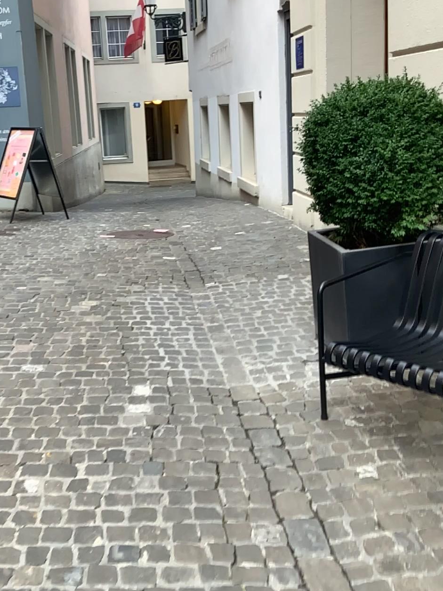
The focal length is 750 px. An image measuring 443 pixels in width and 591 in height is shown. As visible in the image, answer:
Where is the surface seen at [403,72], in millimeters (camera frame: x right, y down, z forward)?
(1081, -1323, 4453)

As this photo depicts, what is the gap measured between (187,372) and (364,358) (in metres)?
0.88

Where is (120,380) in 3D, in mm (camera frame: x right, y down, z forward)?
(-501, 419, 3748)

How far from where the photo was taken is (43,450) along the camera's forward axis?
9.94ft

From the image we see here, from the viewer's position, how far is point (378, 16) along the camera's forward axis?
4.66m

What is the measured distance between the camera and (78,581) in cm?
228

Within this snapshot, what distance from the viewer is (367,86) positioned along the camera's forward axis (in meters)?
3.62

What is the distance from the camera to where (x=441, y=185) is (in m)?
3.74

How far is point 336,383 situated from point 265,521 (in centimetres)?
120

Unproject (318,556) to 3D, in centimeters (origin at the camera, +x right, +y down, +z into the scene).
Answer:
(30, 81, 244)

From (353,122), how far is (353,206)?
1.34 feet

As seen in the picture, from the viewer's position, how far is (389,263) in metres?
3.69

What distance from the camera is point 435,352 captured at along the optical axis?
3373mm

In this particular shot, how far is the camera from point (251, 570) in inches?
93.4

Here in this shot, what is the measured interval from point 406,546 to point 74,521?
1.08m

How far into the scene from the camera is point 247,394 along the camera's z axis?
3.63 metres
